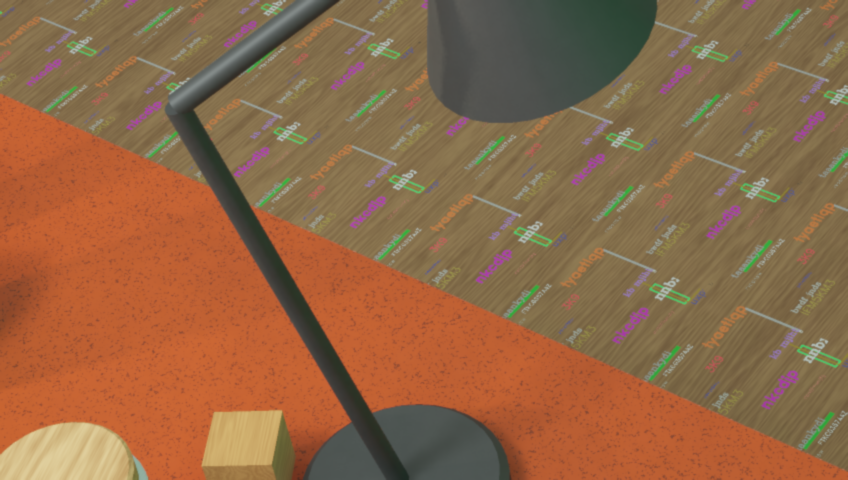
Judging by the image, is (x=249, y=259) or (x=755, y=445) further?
(x=249, y=259)

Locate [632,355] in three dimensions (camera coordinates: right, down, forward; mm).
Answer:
(227, 126, 2305)

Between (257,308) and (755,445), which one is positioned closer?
(755,445)

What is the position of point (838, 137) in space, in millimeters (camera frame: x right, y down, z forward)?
(492, -122, 2510)

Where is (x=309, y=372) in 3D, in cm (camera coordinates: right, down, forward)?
(-6.8, 7.8, 125.2)

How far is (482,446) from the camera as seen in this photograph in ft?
3.824

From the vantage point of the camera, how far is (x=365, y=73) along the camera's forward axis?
2737 millimetres

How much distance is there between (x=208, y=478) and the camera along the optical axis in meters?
1.164

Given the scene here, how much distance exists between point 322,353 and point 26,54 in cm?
189.7

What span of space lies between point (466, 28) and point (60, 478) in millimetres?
306

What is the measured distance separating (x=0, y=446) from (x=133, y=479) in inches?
9.46

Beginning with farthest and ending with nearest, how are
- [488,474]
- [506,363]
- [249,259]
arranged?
1. [249,259]
2. [506,363]
3. [488,474]

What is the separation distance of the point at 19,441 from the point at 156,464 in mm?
169

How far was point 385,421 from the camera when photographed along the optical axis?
119.0 cm

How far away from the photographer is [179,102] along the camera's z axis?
955 millimetres

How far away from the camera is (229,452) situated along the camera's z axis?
116.2 cm

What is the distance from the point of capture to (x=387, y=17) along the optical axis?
2.817m

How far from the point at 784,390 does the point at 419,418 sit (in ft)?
3.663

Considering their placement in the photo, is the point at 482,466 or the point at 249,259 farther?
the point at 249,259

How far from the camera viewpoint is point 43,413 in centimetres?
126.1

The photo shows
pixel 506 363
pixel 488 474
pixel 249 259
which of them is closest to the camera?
pixel 488 474

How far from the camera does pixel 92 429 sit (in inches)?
41.57

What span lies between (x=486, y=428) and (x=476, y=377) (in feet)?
0.182
